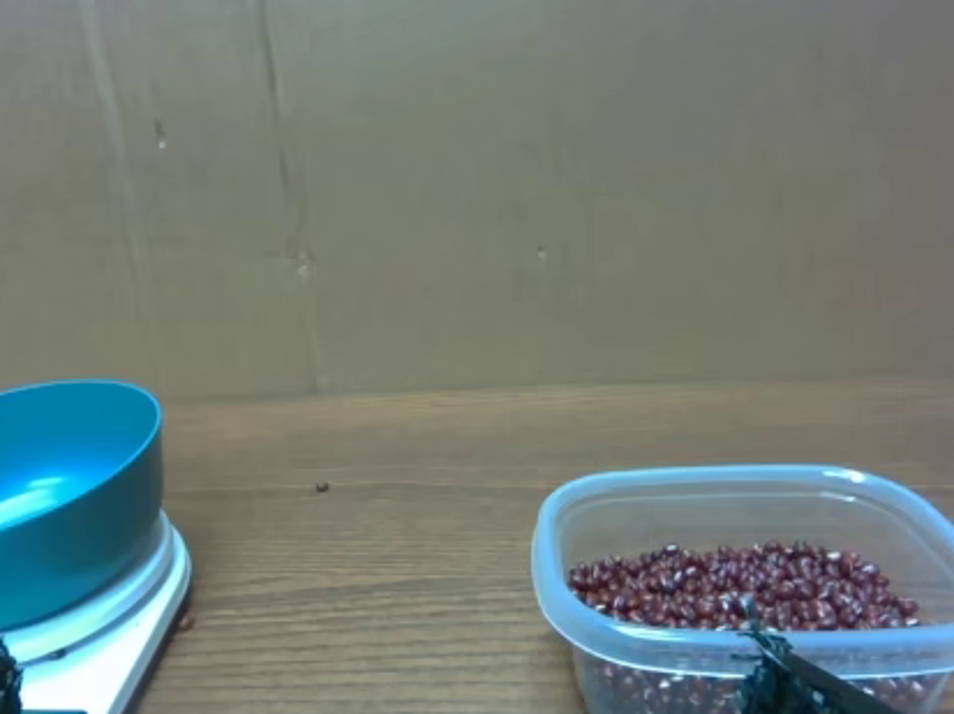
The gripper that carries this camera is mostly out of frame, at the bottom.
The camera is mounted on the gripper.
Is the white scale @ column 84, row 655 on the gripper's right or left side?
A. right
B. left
B
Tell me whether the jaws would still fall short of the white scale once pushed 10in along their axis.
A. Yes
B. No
B
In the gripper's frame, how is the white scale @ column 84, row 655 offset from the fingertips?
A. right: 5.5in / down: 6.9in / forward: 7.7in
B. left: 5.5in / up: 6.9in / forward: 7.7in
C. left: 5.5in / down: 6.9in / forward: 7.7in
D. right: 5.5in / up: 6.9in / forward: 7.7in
C
